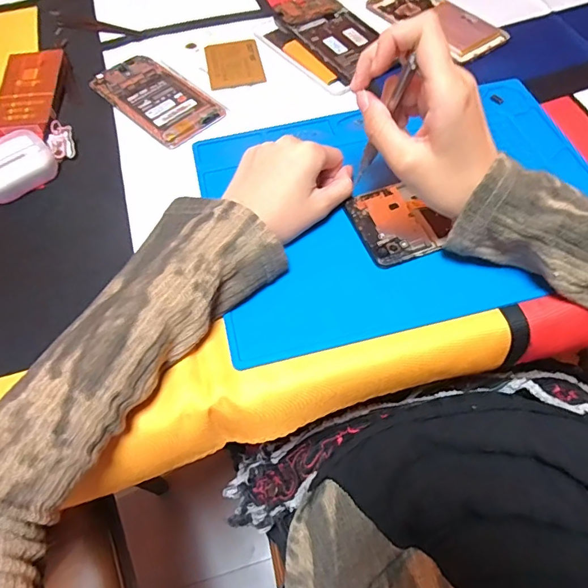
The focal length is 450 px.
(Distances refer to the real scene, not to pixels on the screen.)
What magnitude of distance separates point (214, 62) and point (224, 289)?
11.19 inches

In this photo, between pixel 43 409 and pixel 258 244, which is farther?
pixel 258 244

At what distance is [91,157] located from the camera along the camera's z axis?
1.364 ft

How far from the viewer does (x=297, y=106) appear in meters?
0.437

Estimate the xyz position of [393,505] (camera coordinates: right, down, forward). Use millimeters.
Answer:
(70, 147, 317)

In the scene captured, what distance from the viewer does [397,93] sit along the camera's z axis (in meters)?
0.288

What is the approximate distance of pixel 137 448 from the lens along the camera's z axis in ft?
0.944

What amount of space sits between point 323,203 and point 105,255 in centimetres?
17.6

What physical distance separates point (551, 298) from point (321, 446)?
0.215m

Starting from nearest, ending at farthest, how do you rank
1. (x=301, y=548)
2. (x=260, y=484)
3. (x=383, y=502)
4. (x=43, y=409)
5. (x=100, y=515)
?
1. (x=43, y=409)
2. (x=383, y=502)
3. (x=301, y=548)
4. (x=260, y=484)
5. (x=100, y=515)

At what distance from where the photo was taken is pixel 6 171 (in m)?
0.383

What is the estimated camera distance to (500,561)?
0.896 feet

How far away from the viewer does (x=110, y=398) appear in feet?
0.852

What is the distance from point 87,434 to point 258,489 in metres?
0.233

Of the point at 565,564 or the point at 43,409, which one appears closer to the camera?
the point at 43,409

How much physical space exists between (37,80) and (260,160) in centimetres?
27.8

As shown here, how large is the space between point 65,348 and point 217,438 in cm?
11.8

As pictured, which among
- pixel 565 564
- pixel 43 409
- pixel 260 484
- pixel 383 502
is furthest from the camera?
pixel 260 484

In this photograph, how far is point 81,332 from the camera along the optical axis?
0.887 feet

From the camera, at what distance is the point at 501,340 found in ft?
1.038

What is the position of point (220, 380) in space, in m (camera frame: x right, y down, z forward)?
(-0.048, 0.057, 0.298)

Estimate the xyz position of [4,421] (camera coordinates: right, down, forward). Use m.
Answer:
(-0.154, 0.068, 0.242)

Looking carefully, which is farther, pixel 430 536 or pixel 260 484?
pixel 260 484
